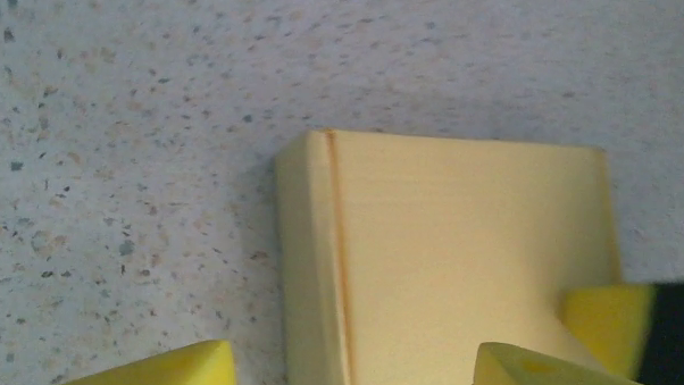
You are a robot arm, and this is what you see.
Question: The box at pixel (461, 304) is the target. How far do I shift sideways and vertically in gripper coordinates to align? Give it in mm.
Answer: right: 37mm, down: 28mm

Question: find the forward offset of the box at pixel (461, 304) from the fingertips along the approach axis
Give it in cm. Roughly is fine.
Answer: 5cm

